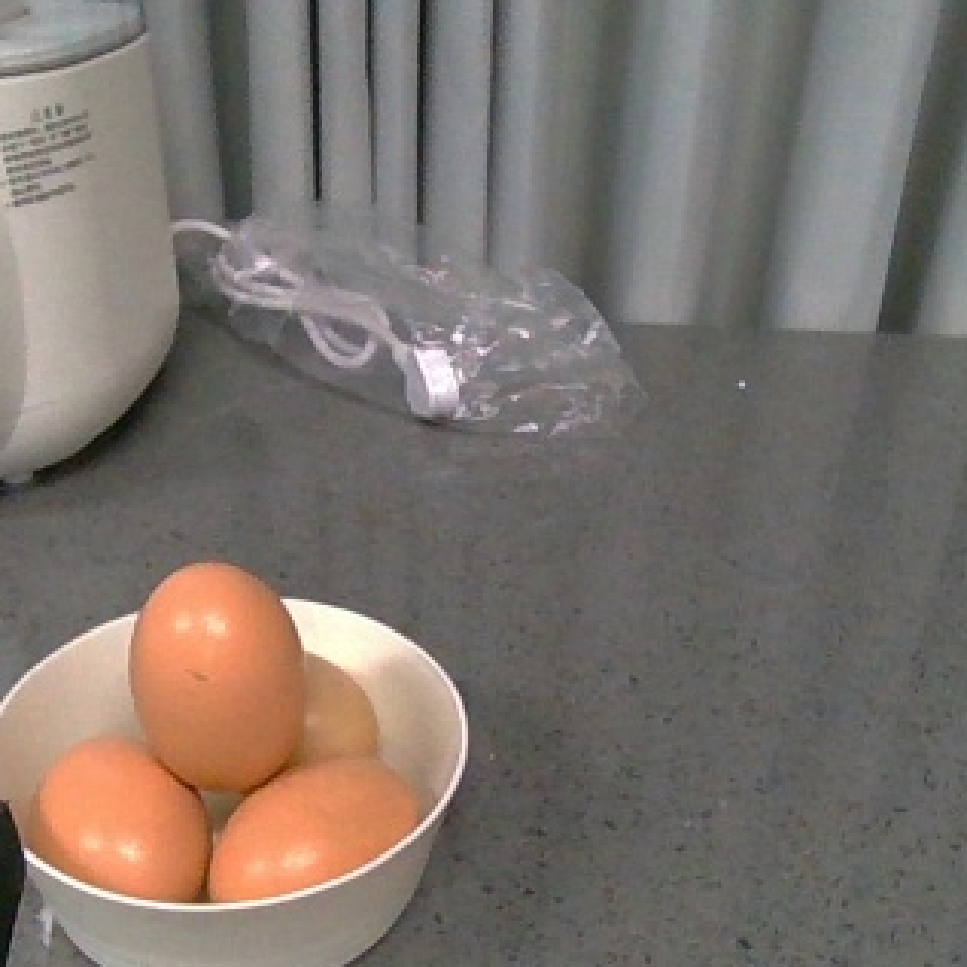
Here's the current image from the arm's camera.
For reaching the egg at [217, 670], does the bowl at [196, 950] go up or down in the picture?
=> Up.
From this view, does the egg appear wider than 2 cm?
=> Yes.
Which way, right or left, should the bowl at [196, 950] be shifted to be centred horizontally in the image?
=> Right.
